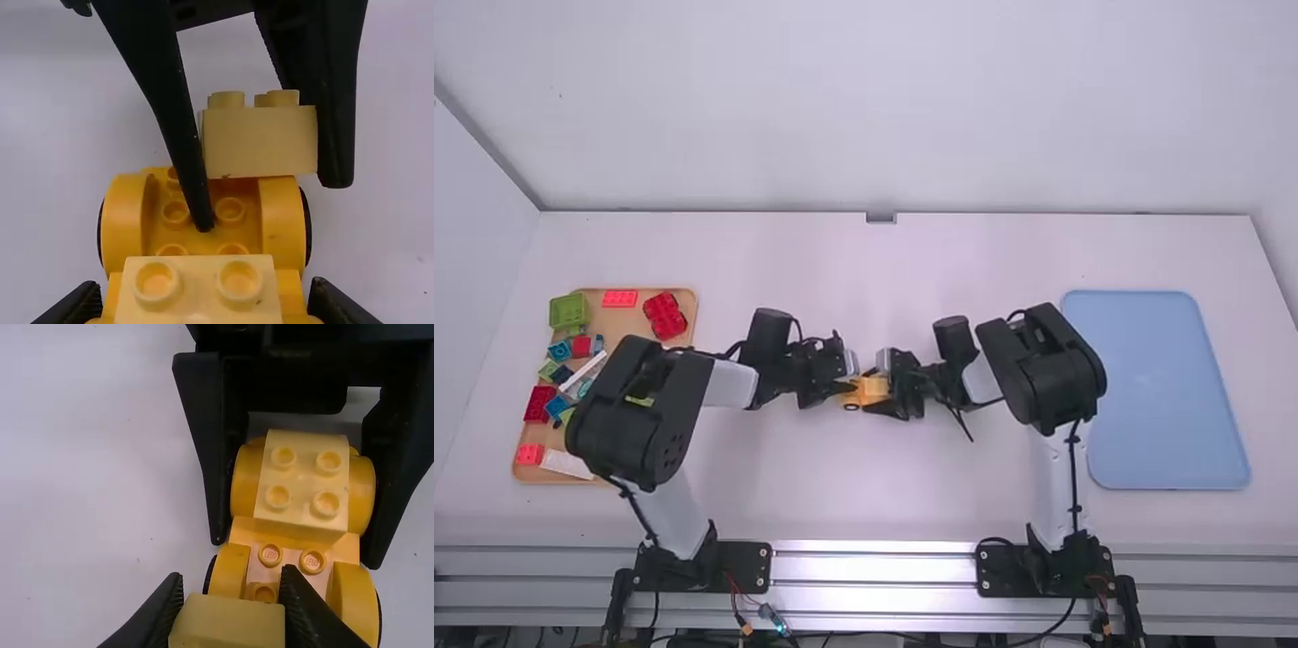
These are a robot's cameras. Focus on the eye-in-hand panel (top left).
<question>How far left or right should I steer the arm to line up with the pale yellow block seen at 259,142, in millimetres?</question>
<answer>15 mm to the right</answer>
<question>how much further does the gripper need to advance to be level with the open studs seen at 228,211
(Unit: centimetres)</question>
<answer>1.4 cm</answer>
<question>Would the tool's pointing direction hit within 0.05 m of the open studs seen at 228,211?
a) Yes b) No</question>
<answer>a</answer>
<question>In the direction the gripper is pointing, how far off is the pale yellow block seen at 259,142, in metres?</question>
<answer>0.015 m</answer>
